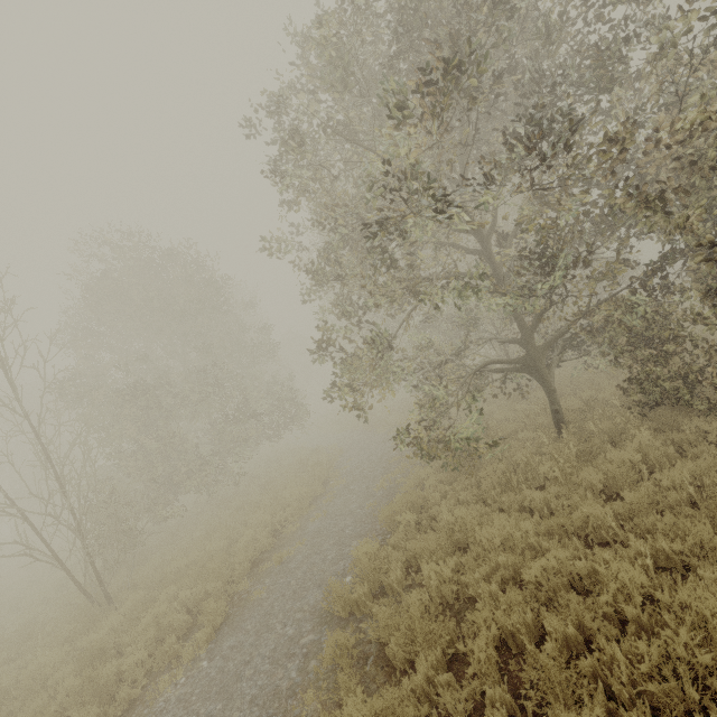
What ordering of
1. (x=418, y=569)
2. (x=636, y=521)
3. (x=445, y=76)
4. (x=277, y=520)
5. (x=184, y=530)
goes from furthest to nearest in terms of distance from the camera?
(x=184, y=530)
(x=277, y=520)
(x=418, y=569)
(x=636, y=521)
(x=445, y=76)

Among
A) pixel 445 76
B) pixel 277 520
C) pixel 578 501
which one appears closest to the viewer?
pixel 445 76

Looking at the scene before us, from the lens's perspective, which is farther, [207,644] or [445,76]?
[207,644]

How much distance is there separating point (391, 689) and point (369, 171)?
6583mm

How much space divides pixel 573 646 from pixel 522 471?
4244 millimetres

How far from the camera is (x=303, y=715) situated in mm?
4672

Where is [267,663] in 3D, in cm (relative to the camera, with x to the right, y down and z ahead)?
(-150, 502, 589)

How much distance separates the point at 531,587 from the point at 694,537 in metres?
2.10

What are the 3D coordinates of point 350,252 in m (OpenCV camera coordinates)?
(-0.24, -3.01, 10.20)

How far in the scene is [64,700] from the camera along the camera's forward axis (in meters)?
6.43

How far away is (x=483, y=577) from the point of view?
551cm

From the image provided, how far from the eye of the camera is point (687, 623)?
3410 mm

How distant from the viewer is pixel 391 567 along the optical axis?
667 cm

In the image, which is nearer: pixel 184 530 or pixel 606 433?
pixel 606 433

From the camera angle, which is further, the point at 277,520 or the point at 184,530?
the point at 184,530

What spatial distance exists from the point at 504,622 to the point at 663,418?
5.53 metres

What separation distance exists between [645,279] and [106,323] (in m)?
21.4

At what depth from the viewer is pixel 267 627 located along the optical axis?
6824 mm

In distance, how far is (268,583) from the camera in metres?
8.48

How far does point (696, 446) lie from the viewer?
700 cm

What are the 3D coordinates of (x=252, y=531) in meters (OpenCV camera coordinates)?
(-3.13, 5.12, 10.60)

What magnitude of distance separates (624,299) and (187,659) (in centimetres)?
1097

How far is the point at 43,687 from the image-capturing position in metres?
7.28
